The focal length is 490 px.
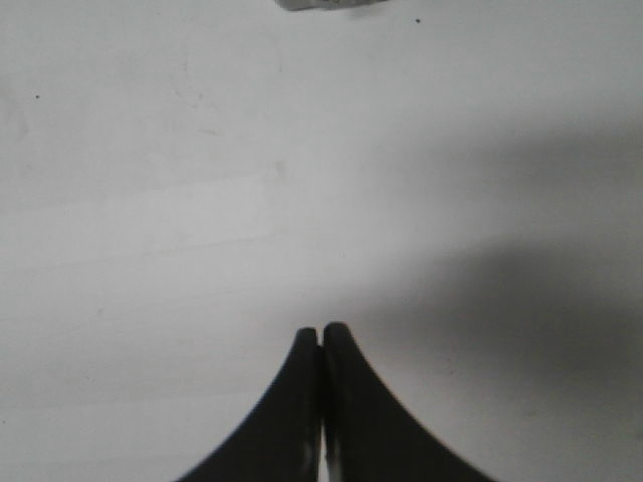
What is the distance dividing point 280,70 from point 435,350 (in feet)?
0.495

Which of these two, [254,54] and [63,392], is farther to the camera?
[63,392]

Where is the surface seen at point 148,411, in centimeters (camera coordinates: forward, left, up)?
(25.6, 8.7, -9.3)

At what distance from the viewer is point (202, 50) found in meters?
0.235

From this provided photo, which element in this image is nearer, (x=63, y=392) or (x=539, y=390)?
(x=539, y=390)

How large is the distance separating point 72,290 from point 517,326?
21.9 cm

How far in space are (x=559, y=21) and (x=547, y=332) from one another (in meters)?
0.138

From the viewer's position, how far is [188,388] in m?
0.252

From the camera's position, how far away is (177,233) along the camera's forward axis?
24.5 cm

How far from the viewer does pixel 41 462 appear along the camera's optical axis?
0.265m

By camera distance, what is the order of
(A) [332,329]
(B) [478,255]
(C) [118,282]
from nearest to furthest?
(A) [332,329] < (B) [478,255] < (C) [118,282]

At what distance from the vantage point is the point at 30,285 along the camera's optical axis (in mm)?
256

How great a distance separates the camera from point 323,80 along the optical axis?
23.1cm

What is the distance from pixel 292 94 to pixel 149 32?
2.94 inches

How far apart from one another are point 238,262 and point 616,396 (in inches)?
7.30

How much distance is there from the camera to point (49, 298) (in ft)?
0.838

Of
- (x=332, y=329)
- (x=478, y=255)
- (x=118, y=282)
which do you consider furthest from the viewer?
(x=118, y=282)

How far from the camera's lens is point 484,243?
228 millimetres

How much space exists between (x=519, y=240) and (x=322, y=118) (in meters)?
0.107

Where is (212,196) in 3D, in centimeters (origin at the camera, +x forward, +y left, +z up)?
(24.1, 5.2, 1.6)

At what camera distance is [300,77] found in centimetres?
23.2

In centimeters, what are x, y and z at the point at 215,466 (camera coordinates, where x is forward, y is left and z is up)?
(6.4, 1.3, -3.0)

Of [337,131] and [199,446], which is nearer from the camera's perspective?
[337,131]
